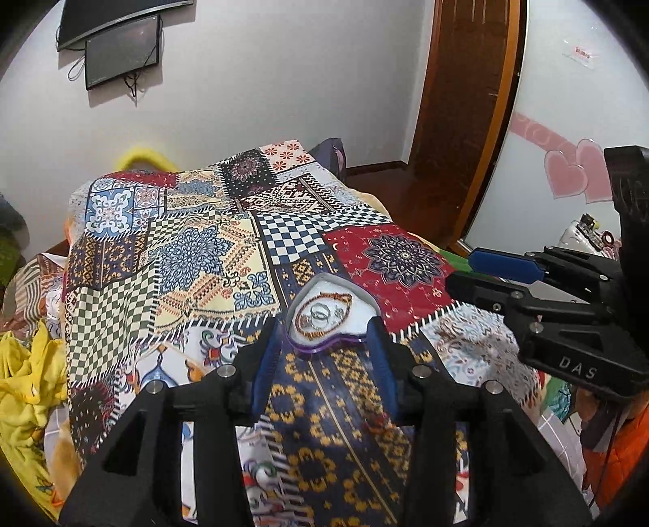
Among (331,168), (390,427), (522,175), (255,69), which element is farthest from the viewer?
(331,168)

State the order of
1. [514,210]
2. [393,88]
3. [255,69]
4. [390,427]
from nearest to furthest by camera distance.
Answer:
[390,427]
[514,210]
[255,69]
[393,88]

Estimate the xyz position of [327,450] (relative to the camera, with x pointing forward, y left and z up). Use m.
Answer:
(0.168, -0.002, -0.162)

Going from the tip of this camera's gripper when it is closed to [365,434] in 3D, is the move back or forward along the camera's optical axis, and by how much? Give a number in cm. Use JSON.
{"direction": "forward", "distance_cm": 5.0}

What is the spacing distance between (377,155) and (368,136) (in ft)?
0.759

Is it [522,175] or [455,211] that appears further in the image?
[455,211]

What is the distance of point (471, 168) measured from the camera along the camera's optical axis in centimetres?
143.8

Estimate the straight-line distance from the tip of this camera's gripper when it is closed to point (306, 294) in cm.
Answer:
14.5

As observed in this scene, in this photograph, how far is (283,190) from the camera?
624 mm

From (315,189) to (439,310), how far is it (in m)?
0.440

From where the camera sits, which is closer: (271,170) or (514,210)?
(271,170)

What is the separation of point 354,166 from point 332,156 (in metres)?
0.545

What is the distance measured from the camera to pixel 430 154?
5.780 ft

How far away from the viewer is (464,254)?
47.26 inches

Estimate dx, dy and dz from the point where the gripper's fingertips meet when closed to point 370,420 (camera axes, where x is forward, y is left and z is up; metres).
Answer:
(0.061, -0.042, -0.111)

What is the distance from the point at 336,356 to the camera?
0.244 meters

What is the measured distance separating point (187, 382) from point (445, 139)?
2017mm

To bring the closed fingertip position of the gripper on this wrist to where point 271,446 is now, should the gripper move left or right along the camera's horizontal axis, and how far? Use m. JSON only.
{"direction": "left", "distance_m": 0.042}

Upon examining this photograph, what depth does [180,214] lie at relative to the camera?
0.486m

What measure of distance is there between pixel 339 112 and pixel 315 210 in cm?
131.4

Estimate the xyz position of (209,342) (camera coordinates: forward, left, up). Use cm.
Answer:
(23.3, 12.2, -8.6)

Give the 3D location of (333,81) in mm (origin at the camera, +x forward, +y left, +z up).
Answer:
(1282, -49, 1143)

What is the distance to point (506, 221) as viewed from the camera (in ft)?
3.091

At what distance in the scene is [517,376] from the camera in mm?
201

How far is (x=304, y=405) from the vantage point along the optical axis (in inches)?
8.04

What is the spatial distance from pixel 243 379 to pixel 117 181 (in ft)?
2.150

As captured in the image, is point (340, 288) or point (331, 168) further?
point (331, 168)
